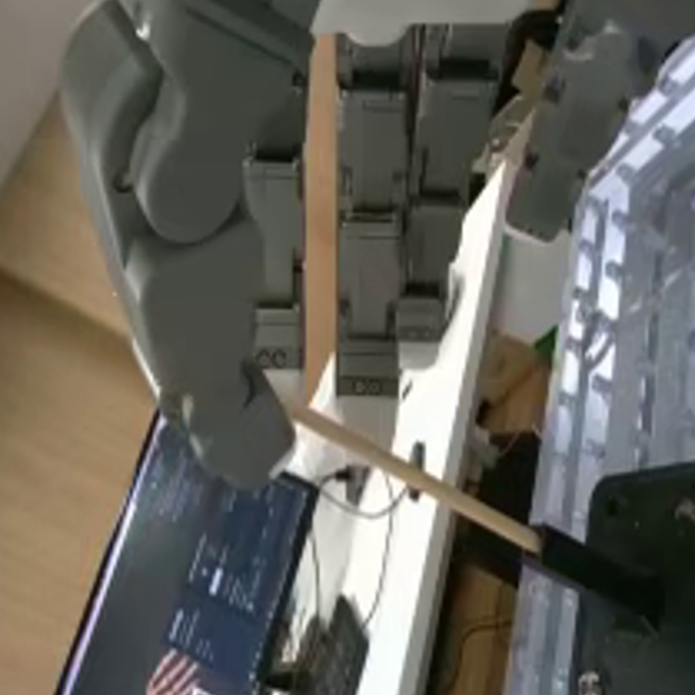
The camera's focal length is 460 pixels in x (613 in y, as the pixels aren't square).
depth of the spot at x=367, y=570
=> Approx. 69.7 cm
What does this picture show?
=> A grey robotic hand with extended fingers is near a thin wooden stick fixed in a black holder, with a lit screen, a white desk with cables and a clear plastic structure around it.
Quick check: how far is the monitor near x=201, y=580 from the spot at x=503, y=653?
=> Approx. 117.3 cm
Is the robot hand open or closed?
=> The hand looks mostly open, with its fingers extended rather than curled into a fist.
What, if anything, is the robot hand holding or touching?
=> The tip of its thumb appears to be touching one end of a thin wooden stick.
